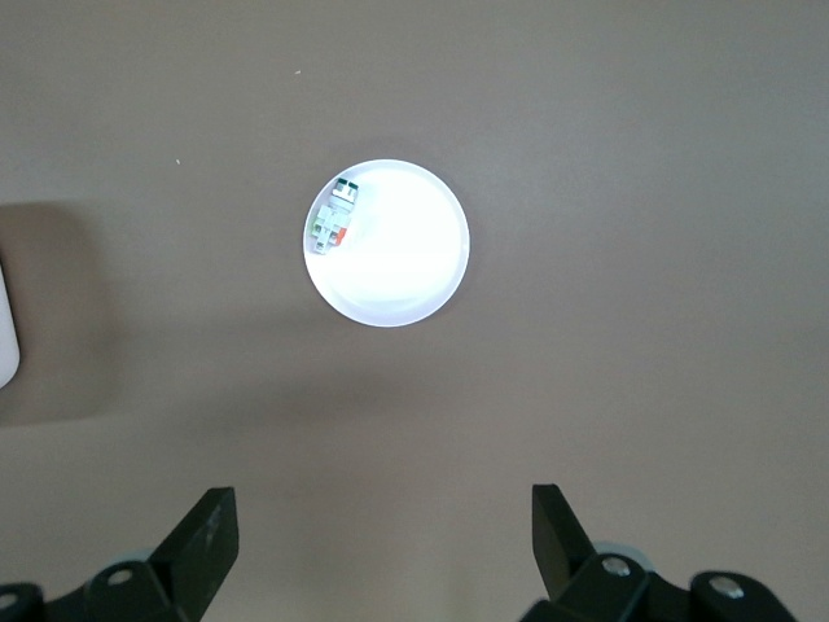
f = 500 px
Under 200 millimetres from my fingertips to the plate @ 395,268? no
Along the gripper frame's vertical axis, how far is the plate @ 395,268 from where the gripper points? up 62 millimetres
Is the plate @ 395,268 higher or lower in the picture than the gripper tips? higher
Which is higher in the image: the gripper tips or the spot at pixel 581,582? the gripper tips
